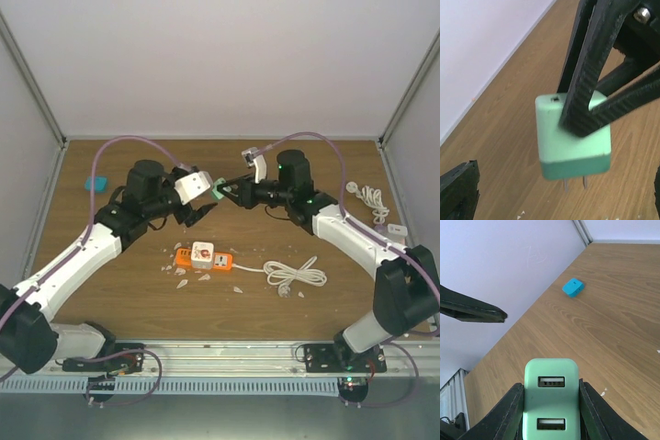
How far across, left or right, is the plug @ (573,147) from the jaws? Use a full sentence. The sideways correction needed to align the end effector with the plug @ (573,147) is 0.4 centimeters right.
How far away along the pointing direction is the plug @ (573,147) from the gripper fingertips? Use a full sentence. Moving straight along its axis, the tool tip reaches the level of the plug @ (573,147) after 2.6 centimeters.
